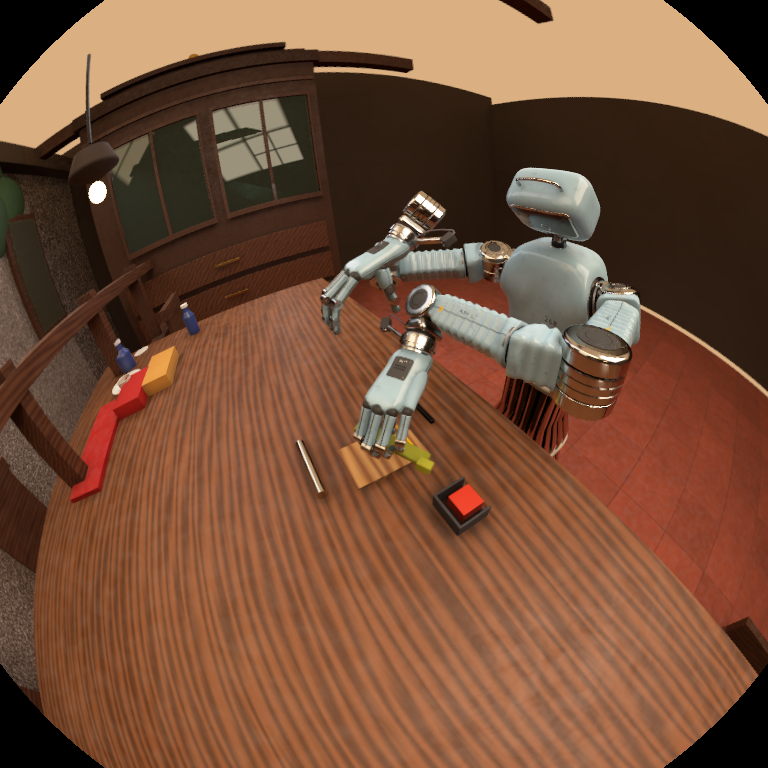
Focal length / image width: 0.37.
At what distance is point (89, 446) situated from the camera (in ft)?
2.208

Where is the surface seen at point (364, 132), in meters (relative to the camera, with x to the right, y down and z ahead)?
(-0.288, -3.717, 3.074)

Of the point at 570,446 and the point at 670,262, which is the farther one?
the point at 670,262

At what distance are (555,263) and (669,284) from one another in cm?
434.0

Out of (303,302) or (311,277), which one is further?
(311,277)

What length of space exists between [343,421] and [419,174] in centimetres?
478.7

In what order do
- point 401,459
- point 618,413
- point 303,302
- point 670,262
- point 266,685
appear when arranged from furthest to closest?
point 670,262 → point 618,413 → point 303,302 → point 401,459 → point 266,685

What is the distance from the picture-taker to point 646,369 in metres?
1.910

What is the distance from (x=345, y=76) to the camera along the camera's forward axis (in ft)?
7.783

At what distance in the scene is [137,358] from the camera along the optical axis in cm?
123.3

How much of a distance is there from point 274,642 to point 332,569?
0.599 ft

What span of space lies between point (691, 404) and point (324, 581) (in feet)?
9.976

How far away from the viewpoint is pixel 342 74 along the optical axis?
2335mm

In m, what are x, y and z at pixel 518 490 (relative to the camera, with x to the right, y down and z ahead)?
(0.279, 0.221, 0.521)

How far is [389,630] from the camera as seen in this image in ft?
1.123

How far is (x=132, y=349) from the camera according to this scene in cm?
308.1

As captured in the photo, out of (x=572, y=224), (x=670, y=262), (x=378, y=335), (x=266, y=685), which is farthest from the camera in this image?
(x=670, y=262)

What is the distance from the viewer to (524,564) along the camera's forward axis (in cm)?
39.9

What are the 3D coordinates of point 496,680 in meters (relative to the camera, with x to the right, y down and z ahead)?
(0.174, 0.458, 0.244)

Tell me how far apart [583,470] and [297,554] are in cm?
158.4

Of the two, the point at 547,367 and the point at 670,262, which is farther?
the point at 670,262

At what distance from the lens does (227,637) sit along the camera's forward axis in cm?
31.4

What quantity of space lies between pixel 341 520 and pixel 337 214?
167.63 inches
